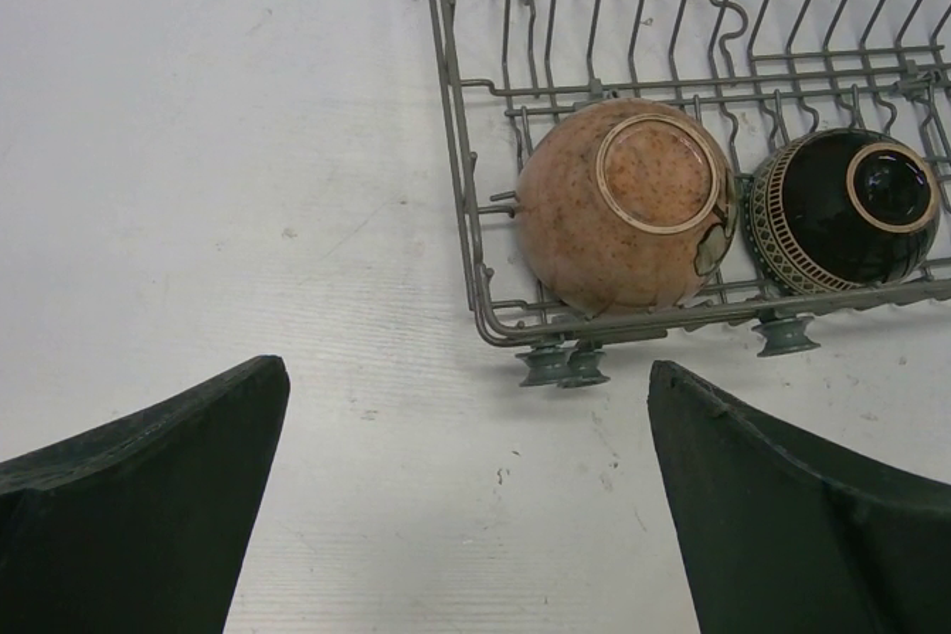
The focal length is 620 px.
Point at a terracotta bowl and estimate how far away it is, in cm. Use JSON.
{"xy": [625, 214], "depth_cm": 31.6}
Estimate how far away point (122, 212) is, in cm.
36.7
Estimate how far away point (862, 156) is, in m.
0.342
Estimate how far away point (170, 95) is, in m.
0.384
